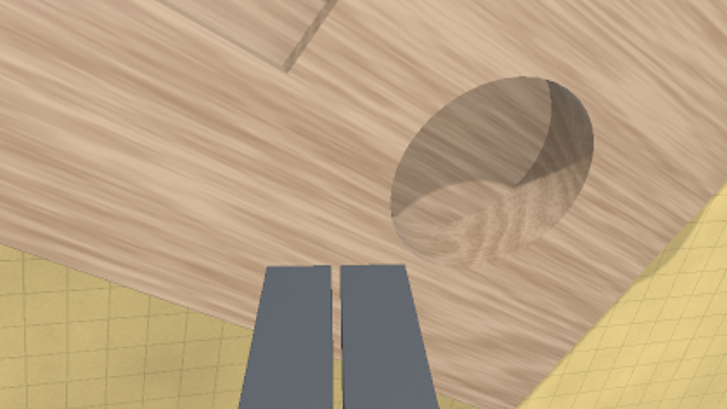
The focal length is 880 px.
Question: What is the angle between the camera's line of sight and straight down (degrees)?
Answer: 40 degrees

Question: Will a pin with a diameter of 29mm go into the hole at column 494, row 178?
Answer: yep

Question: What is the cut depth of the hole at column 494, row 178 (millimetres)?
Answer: 18mm

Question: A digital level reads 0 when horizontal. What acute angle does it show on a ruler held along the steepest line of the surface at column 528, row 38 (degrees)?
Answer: 0 degrees

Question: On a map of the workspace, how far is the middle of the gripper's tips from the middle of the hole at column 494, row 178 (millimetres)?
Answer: 61mm

